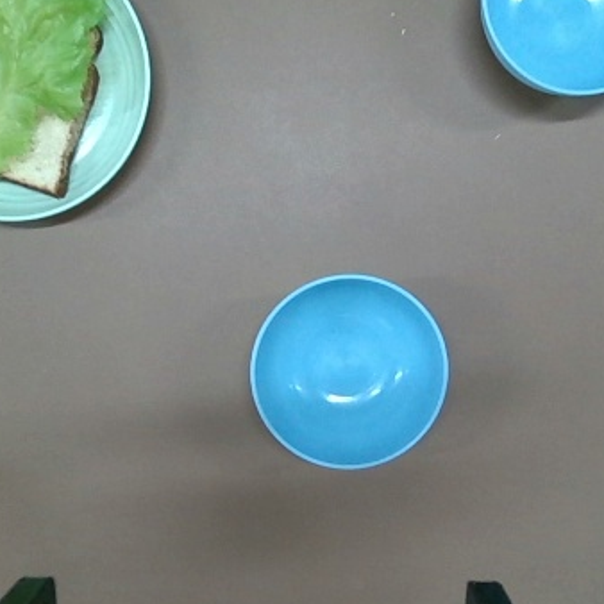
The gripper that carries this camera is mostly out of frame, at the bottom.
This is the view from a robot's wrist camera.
Input: I need to line up with the blue bowl near (347, 361). How far sideways?
Output: Right by 3.9 cm
Input: Per the end effector's camera, does it need to go up or down to point at the blue bowl near (347, 361)?
Output: Up
Input: How far forward until the jaws are level with the blue bowl near (347, 361)?
Output: 35.1 cm
